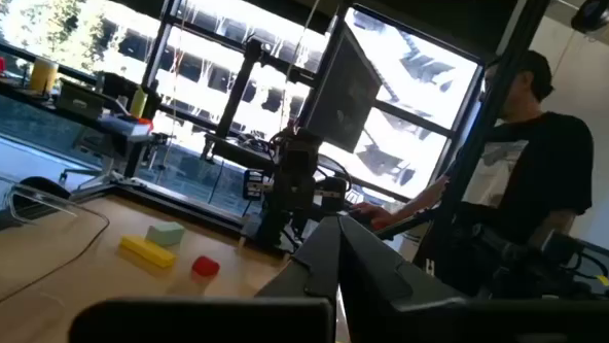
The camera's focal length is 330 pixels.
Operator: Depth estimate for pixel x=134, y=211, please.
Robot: 0.705 meters
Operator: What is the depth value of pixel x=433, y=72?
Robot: 3.406 meters
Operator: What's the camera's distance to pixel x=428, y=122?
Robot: 3.474 meters
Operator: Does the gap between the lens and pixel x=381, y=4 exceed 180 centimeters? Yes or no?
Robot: Yes
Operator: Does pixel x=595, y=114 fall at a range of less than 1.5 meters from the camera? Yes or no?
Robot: No
